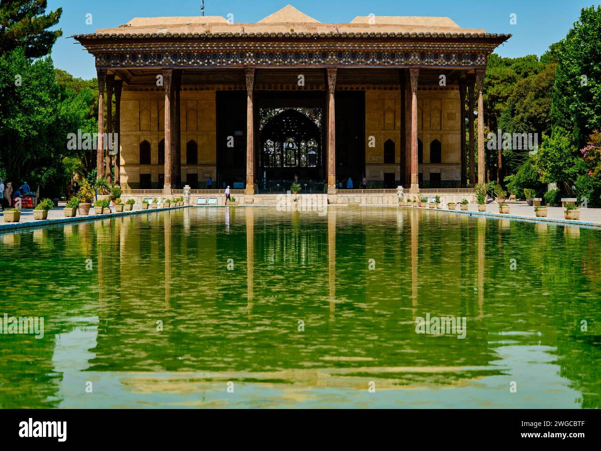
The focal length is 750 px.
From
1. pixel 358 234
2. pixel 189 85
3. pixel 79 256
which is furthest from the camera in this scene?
pixel 189 85

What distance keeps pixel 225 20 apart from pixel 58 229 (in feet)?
140

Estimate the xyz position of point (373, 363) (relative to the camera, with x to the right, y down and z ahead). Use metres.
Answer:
(0.62, 1.18, 6.35)

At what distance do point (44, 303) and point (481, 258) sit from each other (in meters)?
8.66

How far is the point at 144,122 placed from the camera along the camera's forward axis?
208 feet

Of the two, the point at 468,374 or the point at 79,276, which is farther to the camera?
the point at 79,276

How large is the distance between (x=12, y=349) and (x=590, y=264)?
10.6m

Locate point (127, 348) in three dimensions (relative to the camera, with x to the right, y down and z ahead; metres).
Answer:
(-1.63, 1.16, 7.01)

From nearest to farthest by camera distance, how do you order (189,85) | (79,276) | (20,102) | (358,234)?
1. (79,276)
2. (358,234)
3. (20,102)
4. (189,85)

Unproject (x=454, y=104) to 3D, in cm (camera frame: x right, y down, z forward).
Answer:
(1316, -1032, 6370)

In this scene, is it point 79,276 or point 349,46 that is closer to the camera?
point 79,276

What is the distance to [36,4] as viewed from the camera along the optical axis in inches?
2069

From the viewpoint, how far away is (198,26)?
6001 centimetres

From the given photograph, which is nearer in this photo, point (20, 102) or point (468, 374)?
point (468, 374)

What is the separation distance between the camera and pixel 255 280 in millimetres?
11634

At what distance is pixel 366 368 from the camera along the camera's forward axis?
620cm

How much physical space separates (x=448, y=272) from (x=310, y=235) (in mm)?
8886

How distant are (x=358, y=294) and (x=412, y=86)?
46607 mm

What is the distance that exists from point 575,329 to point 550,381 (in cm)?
226

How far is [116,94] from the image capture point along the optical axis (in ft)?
198

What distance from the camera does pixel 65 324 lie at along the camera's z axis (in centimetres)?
827

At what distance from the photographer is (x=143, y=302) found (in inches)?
380

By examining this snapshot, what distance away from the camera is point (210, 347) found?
702 centimetres
